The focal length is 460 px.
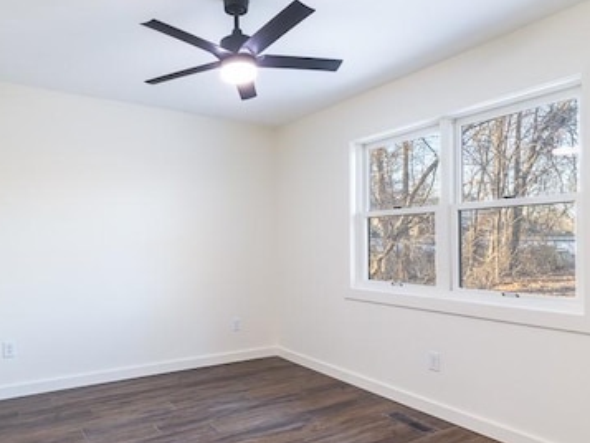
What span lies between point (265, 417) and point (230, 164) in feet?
8.25

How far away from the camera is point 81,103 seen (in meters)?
3.77

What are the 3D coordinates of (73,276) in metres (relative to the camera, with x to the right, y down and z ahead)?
(-1.88, 0.47, 3.67)

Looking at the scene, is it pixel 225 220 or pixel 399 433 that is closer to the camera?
pixel 399 433

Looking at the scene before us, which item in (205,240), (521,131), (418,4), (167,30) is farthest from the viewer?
(205,240)

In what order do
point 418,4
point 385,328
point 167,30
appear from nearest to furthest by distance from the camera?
point 167,30, point 418,4, point 385,328

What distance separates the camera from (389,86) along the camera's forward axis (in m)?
3.74

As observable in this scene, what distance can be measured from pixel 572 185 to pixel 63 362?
3.84 metres

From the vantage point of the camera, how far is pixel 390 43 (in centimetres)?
303

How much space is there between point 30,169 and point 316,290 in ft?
8.94

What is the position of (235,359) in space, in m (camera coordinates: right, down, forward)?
(-0.62, 1.41, 4.54)

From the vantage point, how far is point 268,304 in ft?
15.9

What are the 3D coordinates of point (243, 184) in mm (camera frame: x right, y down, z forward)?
(-556, -380, 4743)

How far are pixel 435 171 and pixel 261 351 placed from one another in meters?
2.52

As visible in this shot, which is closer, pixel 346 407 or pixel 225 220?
pixel 346 407

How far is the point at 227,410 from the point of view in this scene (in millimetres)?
3231

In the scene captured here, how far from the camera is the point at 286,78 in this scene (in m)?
3.53

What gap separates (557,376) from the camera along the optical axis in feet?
8.77

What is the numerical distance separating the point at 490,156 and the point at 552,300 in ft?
3.34

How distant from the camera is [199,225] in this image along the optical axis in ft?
14.5

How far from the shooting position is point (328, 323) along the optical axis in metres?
4.25

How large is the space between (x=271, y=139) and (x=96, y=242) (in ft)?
7.05

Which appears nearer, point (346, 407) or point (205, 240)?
point (346, 407)
